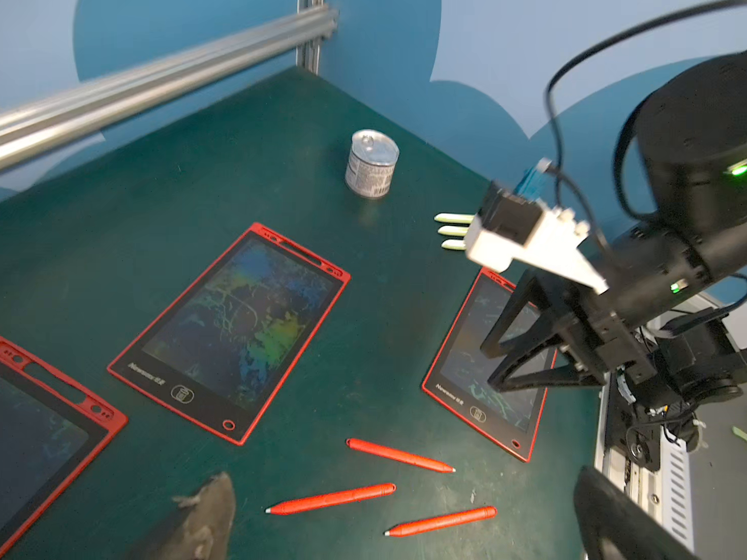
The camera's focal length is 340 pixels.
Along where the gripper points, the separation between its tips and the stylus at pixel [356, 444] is 17.2 centimetres.
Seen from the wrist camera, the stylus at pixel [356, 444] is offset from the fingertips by 4.5 centimetres left.
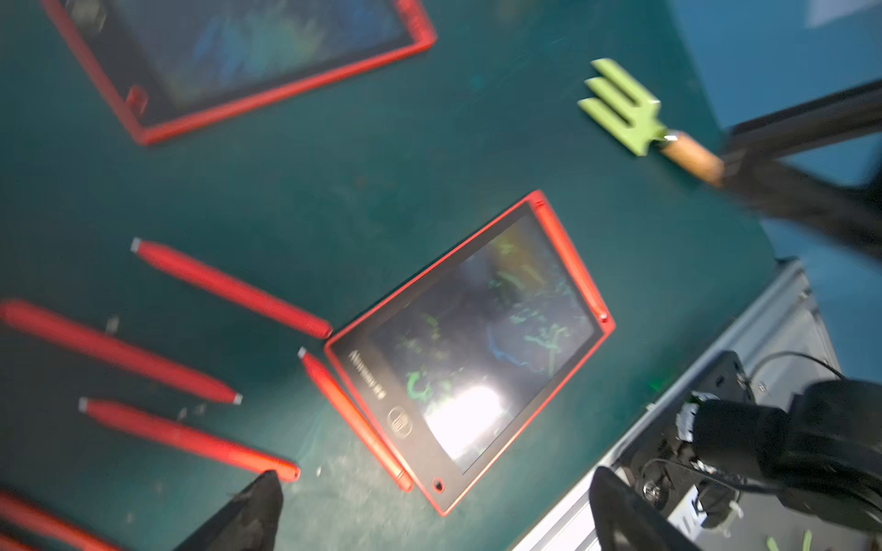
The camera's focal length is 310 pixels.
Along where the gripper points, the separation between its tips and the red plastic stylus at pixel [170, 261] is 10.9 centimetres.
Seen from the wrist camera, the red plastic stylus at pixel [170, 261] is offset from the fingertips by 15.6 centimetres left.
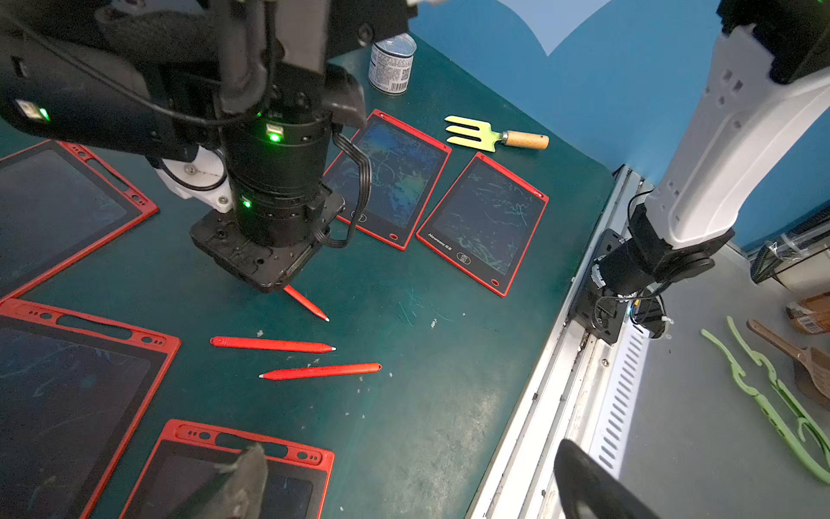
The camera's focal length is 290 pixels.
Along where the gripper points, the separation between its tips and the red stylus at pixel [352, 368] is 16.5 centimetres.
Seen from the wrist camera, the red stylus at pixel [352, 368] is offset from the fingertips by 5.7 centimetres left.
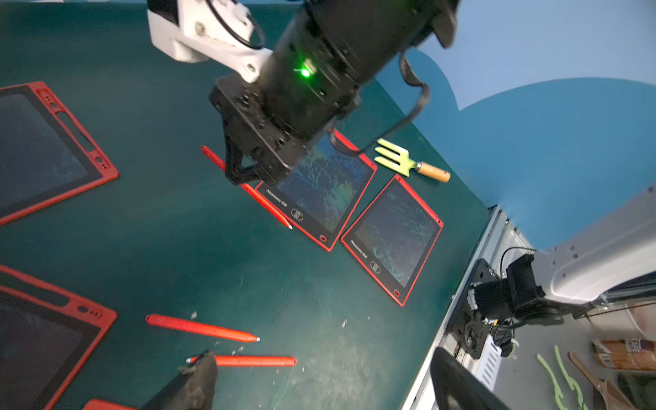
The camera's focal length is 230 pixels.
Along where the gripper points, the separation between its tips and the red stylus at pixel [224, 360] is 9.4 centimetres.
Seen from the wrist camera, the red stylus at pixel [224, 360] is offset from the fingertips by 10.5 centimetres left.
